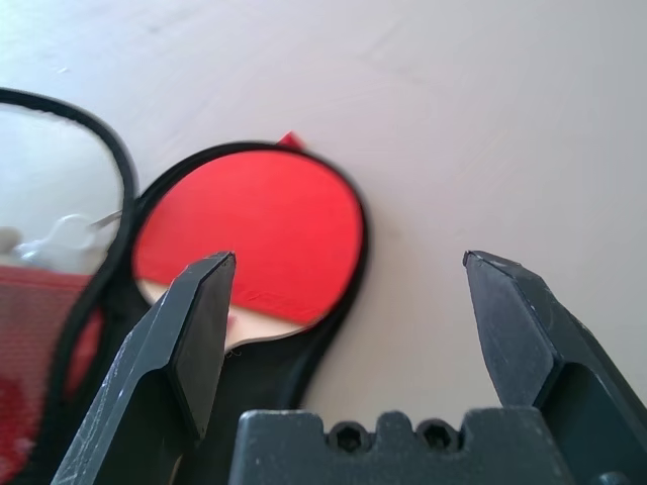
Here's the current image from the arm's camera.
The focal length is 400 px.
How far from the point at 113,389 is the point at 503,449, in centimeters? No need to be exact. 6 centimeters
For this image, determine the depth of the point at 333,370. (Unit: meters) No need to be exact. 0.23 meters
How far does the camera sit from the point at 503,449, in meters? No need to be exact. 0.06 meters
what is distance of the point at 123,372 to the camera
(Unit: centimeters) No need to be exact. 7 centimeters
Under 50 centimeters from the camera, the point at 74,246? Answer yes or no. Yes
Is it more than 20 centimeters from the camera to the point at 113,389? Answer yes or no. No
